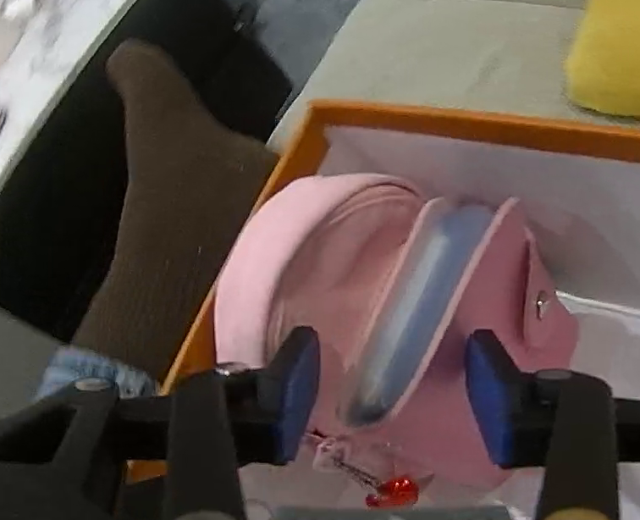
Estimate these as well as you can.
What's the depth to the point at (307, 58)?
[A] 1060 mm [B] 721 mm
A
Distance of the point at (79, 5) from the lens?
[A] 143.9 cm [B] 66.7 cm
B
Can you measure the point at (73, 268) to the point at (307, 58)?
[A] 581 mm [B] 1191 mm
A
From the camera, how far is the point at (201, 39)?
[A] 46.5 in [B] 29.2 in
B
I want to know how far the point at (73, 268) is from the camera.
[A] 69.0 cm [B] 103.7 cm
A
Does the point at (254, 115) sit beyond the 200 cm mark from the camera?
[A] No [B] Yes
A
